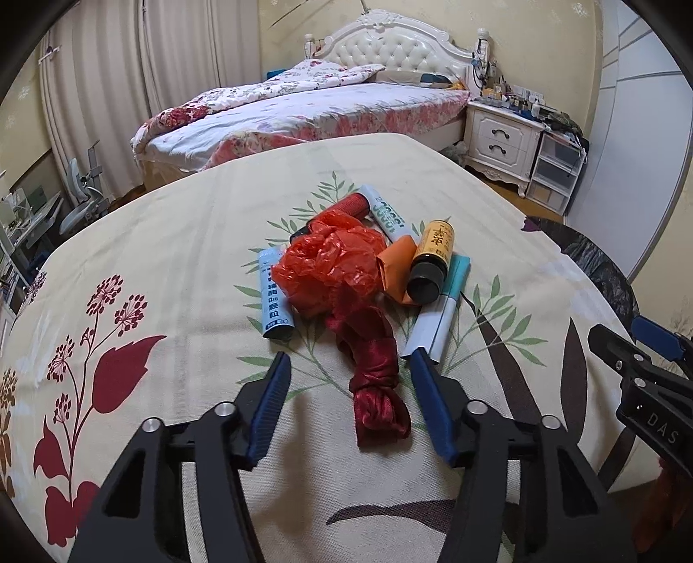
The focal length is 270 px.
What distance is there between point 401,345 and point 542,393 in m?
0.09

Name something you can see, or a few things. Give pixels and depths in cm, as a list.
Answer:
- knotted cloth strip [377,390]: 10.7 cm
- bed [312,108]: 69.8 cm
- table [173,269]: 19.6 cm

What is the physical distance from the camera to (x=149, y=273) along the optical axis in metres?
0.20

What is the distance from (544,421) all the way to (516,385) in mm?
69

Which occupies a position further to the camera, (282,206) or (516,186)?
(516,186)

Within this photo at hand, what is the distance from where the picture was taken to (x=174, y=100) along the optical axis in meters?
1.68

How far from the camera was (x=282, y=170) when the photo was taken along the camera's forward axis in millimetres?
312

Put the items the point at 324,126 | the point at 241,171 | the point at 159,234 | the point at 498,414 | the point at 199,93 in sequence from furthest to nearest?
the point at 199,93
the point at 324,126
the point at 241,171
the point at 159,234
the point at 498,414

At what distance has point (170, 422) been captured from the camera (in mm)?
111

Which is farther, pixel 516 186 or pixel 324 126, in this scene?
pixel 516 186

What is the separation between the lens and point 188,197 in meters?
0.29

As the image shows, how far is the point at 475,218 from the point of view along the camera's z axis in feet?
0.73

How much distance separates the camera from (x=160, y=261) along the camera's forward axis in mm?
206

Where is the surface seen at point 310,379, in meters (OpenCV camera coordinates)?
(-0.021, 0.046, 0.133)

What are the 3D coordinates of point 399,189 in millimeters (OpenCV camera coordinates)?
(51, -106, 260)

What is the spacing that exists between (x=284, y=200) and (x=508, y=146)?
177.4cm

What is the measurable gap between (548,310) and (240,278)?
8.91 inches

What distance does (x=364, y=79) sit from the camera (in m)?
1.51
